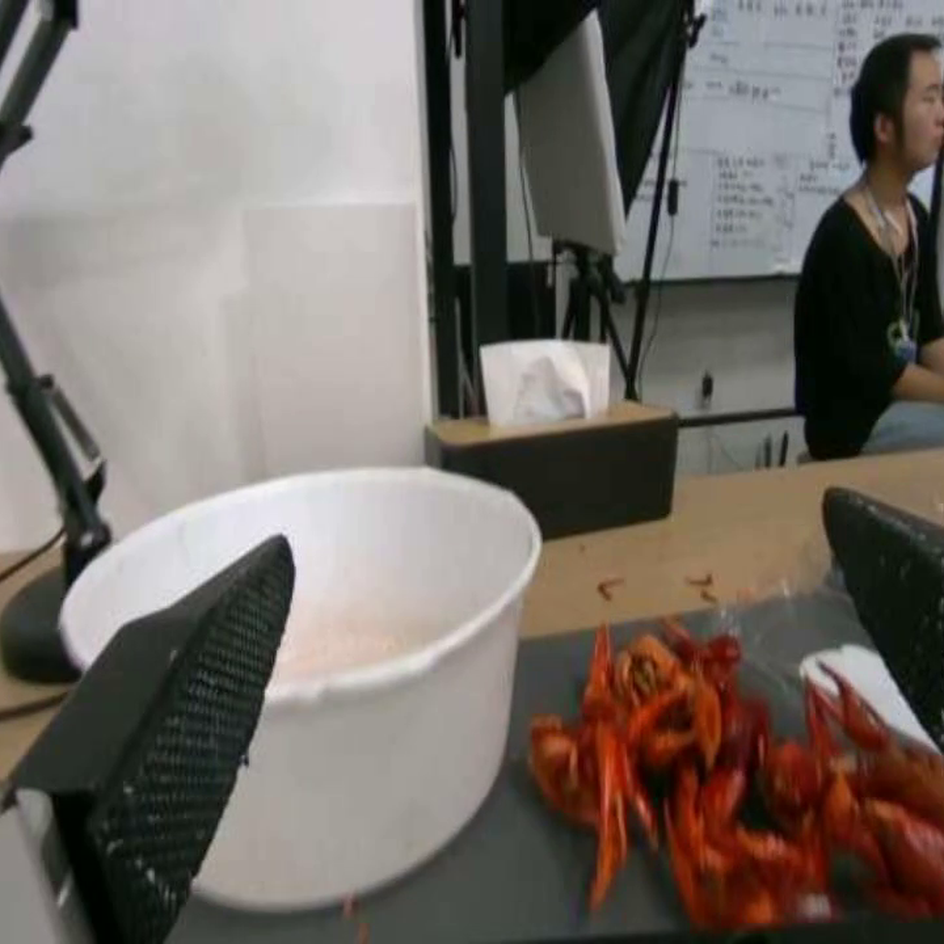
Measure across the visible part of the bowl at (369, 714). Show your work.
Physical size ≈ 21.6 cm
Endpoints: (247, 486), (441, 849)
Apparent size = sqrt((441 - 247)^2 + (849 - 486)^2) = 412 px
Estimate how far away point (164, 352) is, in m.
0.586
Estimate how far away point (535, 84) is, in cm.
131.3
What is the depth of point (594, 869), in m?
0.280
